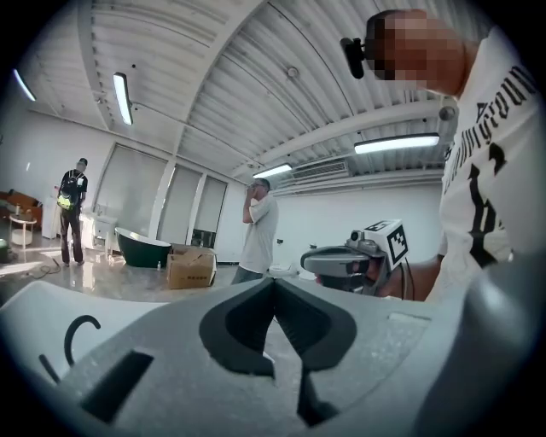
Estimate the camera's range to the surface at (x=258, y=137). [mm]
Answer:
2247 mm
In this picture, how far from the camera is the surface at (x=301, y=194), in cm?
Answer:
384.5 cm
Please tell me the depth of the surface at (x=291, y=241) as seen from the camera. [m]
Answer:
3.801 m
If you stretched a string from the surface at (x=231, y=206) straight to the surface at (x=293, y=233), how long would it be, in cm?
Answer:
221.8 cm
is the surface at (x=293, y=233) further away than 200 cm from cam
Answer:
yes
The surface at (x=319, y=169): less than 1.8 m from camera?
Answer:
no
